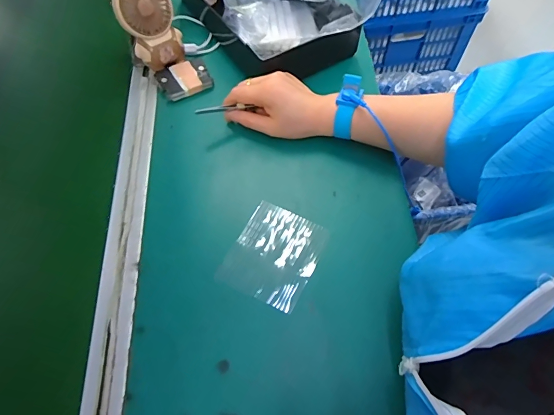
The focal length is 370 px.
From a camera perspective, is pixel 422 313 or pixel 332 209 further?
pixel 332 209

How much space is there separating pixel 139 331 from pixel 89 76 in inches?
25.77

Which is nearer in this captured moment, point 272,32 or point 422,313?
point 422,313

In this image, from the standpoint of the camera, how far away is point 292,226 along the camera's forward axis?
42.0 cm

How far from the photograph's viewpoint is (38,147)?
28.81 inches

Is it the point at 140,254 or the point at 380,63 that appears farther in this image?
the point at 380,63

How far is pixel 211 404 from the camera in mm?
327

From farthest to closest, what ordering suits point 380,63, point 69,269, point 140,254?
point 380,63 → point 69,269 → point 140,254

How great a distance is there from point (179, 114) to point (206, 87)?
5.5cm

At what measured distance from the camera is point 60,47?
0.80 meters

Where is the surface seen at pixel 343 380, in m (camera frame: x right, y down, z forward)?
(0.062, 0.160, 0.332)

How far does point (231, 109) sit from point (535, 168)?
337 millimetres

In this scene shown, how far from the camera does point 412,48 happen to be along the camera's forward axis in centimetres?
119.5

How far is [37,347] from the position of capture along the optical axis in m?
0.50

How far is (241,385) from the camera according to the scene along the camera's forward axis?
0.33 m

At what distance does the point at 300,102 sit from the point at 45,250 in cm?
50.9

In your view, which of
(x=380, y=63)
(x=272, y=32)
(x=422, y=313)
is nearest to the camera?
(x=422, y=313)

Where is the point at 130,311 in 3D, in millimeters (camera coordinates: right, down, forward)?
(-148, 106, 380)

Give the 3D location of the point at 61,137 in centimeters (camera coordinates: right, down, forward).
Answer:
(-41.7, -13.4, 76.3)

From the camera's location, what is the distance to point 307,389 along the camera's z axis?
1.080ft

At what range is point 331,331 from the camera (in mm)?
353

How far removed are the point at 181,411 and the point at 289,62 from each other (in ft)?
1.47

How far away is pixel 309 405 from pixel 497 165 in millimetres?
251
